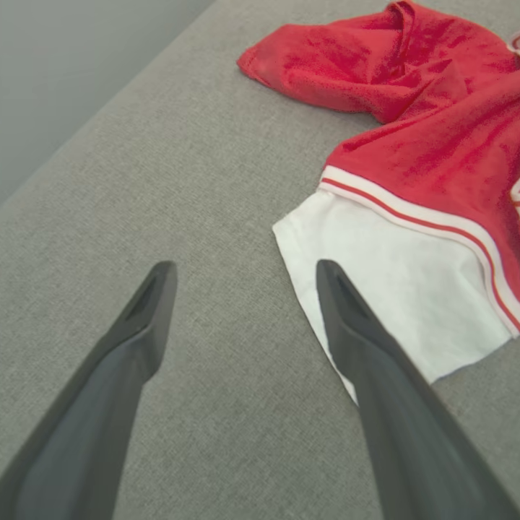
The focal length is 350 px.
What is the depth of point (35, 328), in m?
0.245
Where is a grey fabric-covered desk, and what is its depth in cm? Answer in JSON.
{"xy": [60, 237], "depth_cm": 27.6}
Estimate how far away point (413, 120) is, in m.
0.227
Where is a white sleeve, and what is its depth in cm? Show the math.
Location: (392, 289)
Opposite edges: (345, 198), (440, 378)
Apparent size = sqrt((440 - 345)^2 + (378 - 198)^2) = 204 px
Real size: about 11.7 cm
Depth = focal length * real size / apparent size = 350 * 11.7 / 204 = 20.1 cm
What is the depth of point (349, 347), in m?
0.079
